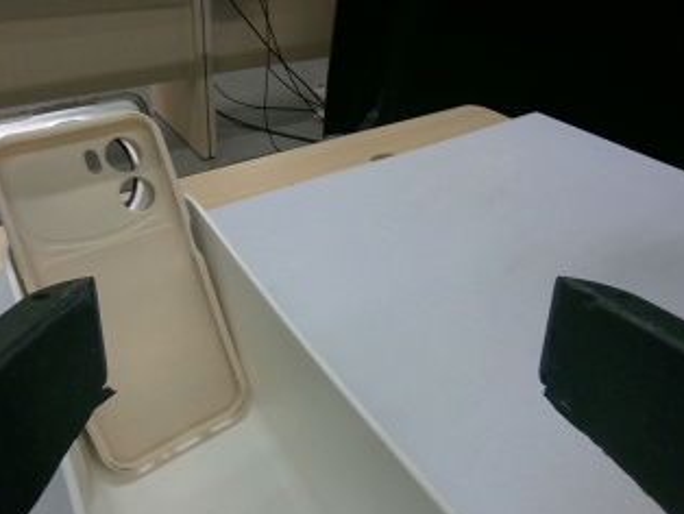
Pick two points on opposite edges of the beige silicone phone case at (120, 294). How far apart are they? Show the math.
True span ≈ 17.3 cm
Endpoints: (62, 125), (175, 454)
Span in pixels = √((175 − 62)² + (454 − 125)²) = 348 px
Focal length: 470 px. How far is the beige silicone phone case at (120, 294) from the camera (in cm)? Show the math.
Depth = focal length × true span / span in pixels = 470 × 17.3 / 348 = 23.4 cm
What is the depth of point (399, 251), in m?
0.393
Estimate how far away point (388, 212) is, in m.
0.438
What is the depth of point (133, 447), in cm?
23.9
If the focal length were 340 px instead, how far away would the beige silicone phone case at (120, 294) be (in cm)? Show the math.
Depth = focal length × true span / span in pixels = 340 × 17.3 / 348 = 16.9 cm
